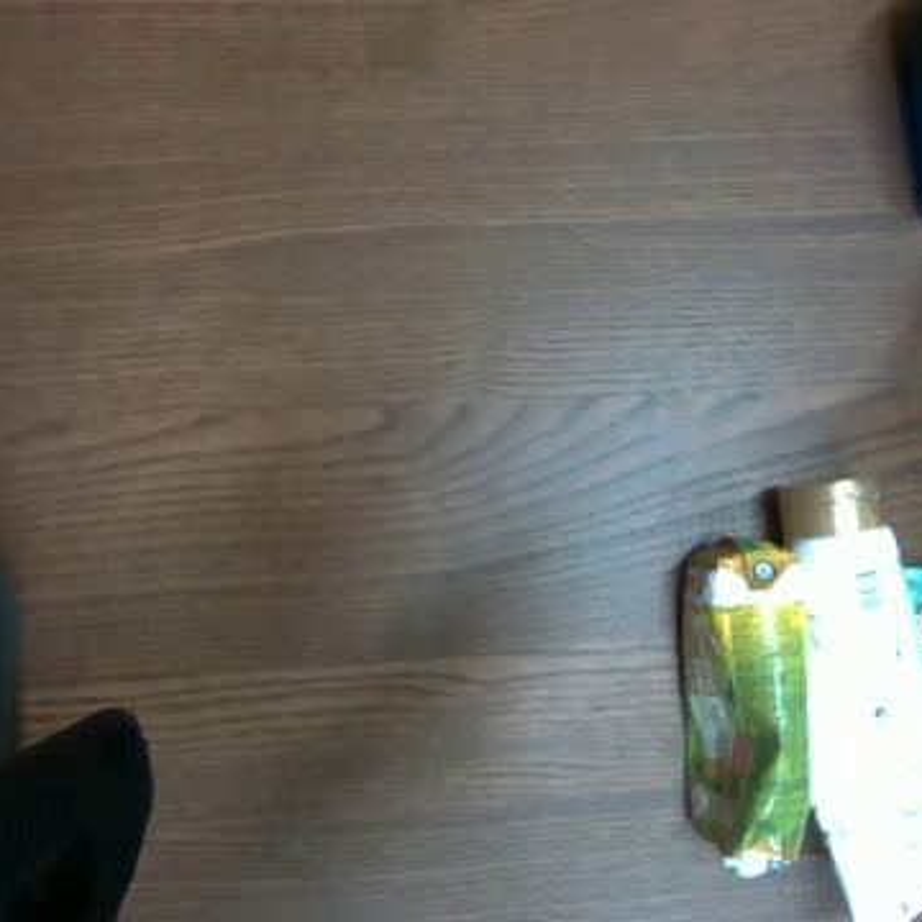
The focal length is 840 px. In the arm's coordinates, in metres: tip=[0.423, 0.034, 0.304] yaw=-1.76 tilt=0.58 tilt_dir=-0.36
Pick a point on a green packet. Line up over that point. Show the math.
Green packet: at (741, 592)
Spot straight below the gripper: (497, 604)
Error right in the picture ≈ 0.103 m
Error up in the picture ≈ 0.009 m
Picture right, in the arm's axes = (cos(yaw), sin(yaw)) = (cos(-1.76), sin(-1.76)) = (-0.188, -0.982)
Picture up, in the arm's axes = (-sin(yaw), cos(yaw)) = (0.982, -0.188)
Move = error right × picture right + error up × picture up = 0.103 × (-0.188, -0.982) + 0.009 × (0.982, -0.188) = (-0.011, -0.103) m
New position = tip + move = (0.423, 0.034) + (-0.011, -0.103) = (0.412, -0.069) m
Distance to move = √((-0.011)² + (-0.103)²) = 0.104 m
Already lined up (within 0.02 m)? 0.104 ≥ 0.02, so no
